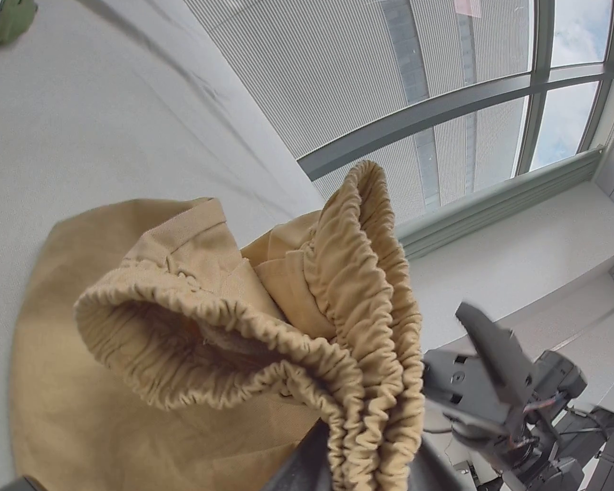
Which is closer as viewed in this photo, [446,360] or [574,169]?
[446,360]

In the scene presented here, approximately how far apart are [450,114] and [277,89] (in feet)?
2.885

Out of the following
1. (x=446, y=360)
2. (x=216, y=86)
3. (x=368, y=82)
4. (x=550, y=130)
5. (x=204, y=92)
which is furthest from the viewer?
(x=550, y=130)

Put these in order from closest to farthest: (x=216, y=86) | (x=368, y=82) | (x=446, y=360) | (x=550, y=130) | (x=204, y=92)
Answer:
1. (x=446, y=360)
2. (x=204, y=92)
3. (x=216, y=86)
4. (x=368, y=82)
5. (x=550, y=130)

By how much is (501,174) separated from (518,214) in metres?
0.479

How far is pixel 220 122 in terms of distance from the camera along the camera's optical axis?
20.18 inches

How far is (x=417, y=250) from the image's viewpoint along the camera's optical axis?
1816 millimetres

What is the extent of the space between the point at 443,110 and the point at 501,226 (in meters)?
1.232

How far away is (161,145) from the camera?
302 mm

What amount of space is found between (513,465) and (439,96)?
1.558 meters

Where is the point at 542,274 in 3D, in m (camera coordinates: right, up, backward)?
(1.846, -0.166, -1.379)

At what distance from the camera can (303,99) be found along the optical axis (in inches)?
43.82

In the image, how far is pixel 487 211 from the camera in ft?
5.284

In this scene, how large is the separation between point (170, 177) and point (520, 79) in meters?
1.841

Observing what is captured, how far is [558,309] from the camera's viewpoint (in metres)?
1.582

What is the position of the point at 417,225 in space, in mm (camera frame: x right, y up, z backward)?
(784, 164, -1647)

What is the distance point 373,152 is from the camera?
1.282m

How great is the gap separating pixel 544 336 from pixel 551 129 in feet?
6.318

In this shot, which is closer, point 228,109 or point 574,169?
point 228,109

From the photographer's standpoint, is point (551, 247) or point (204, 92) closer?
point (204, 92)

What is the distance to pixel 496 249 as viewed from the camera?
1631 mm

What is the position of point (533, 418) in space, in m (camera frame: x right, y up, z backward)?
(0.196, -0.150, -0.123)

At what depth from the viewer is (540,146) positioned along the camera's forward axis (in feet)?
4.551
